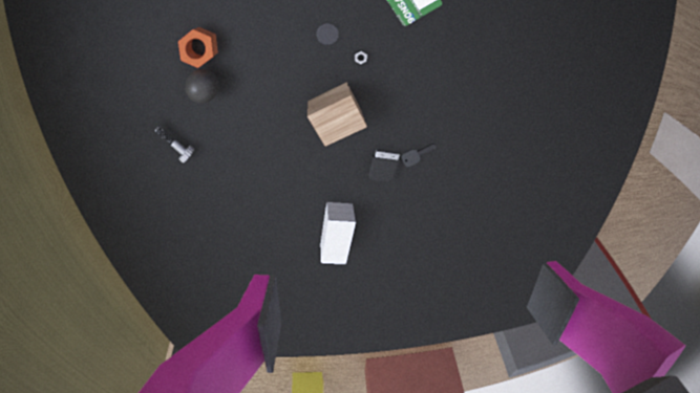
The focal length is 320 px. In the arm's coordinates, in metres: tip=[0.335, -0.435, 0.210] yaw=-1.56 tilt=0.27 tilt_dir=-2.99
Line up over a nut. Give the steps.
Nut: pixel (360, 61)
Going straight down, the gripper lands at: (345, 67)
Gap right in the picture ~ 0.016 m
Gap up in the picture ~ 0.008 m
Picture right, in the arm's axes = (cos(yaw), sin(yaw)) = (cos(-1.56), sin(-1.56)) = (0.011, -1.000)
Picture up, in the arm's axes = (-sin(yaw), cos(yaw)) = (1.000, 0.011)
Move = gap right * picture right + gap up * picture up = 0.016 * (0.011, -1.000) + 0.008 * (1.000, 0.011) = (0.008, -0.016) m
Goal = tip + move = (0.335, -0.435) + (0.008, -0.016) = (0.343, -0.451) m
Length of the move = sqrt(0.008**2 + (-0.016)**2) = 0.018 m
Lined up to begin with (within 0.02 m)? 0.018 < 0.02, so yes
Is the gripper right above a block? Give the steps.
Block: pixel (335, 114)
Going straight down, the gripper lands at: (345, 67)
Gap right in the picture ~ -0.015 m
Gap up in the picture ~ -0.041 m
Picture right, in the arm's axes = (cos(yaw), sin(yaw)) = (cos(-1.56), sin(-1.56)) = (0.011, -1.000)
Picture up, in the arm's axes = (-sin(yaw), cos(yaw)) = (1.000, 0.011)
Move = gap right * picture right + gap up * picture up = -0.015 * (0.011, -1.000) + (-0.041) * (1.000, 0.011) = (-0.041, 0.015) m
Goal = tip + move = (0.335, -0.435) + (-0.041, 0.015) = (0.294, -0.420) m
Length of the move = sqrt((-0.041)**2 + 0.015**2) = 0.044 m
Lined up (within 0.02 m)? 0.044 >= 0.02, so no
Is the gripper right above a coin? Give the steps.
Coin: pixel (327, 34)
Going straight down, the gripper lands at: (345, 67)
Gap right in the picture ~ -0.021 m
Gap up in the picture ~ 0.039 m
Picture right, in the arm's axes = (cos(yaw), sin(yaw)) = (cos(-1.56), sin(-1.56)) = (0.011, -1.000)
Picture up, in the arm's axes = (-sin(yaw), cos(yaw)) = (1.000, 0.011)
Move = gap right * picture right + gap up * picture up = -0.021 * (0.011, -1.000) + 0.039 * (1.000, 0.011) = (0.039, 0.021) m
Goal = tip + move = (0.335, -0.435) + (0.039, 0.021) = (0.374, -0.414) m
Length of the move = sqrt(0.039**2 + 0.021**2) = 0.044 m
Lined up (within 0.02 m)? 0.044 >= 0.02, so no
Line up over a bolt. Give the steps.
Bolt: pixel (176, 145)
Going straight down, the gripper lands at: (345, 67)
Gap right in the picture ~ -0.217 m
Gap up in the picture ~ -0.084 m
Picture right, in the arm's axes = (cos(yaw), sin(yaw)) = (cos(-1.56), sin(-1.56)) = (0.011, -1.000)
Picture up, in the arm's axes = (-sin(yaw), cos(yaw)) = (1.000, 0.011)
Move = gap right * picture right + gap up * picture up = -0.217 * (0.011, -1.000) + (-0.084) * (1.000, 0.011) = (-0.086, 0.216) m
Goal = tip + move = (0.335, -0.435) + (-0.086, 0.216) = (0.249, -0.219) m
Length of the move = sqrt((-0.086)**2 + 0.216**2) = 0.232 m
Lined up to begin with (within 0.02 m)? 0.232 >= 0.02, so no
